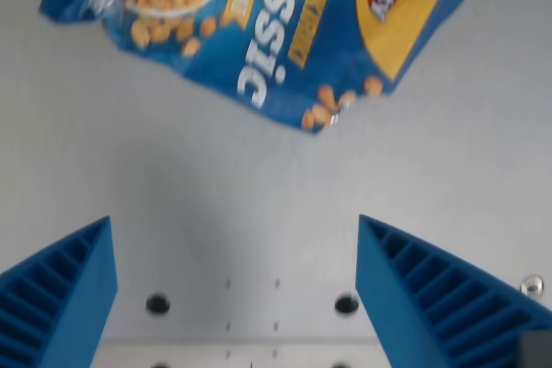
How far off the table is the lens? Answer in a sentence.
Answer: The camera is at 398 mm.
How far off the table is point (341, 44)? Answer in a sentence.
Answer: It's 28 mm up.
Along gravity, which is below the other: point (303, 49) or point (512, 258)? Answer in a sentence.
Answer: It's point (512, 258).
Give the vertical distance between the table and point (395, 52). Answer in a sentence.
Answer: Its height is 35 mm.
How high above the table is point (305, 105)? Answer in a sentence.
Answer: Its height is 27 mm.
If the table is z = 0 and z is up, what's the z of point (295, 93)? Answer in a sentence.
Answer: Its height is 25 mm.
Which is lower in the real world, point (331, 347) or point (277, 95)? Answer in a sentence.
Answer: Point (331, 347) is lower.
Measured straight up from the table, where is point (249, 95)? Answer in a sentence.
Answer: It's 20 mm up.
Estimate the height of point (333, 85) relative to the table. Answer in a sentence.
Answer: Its height is 31 mm.
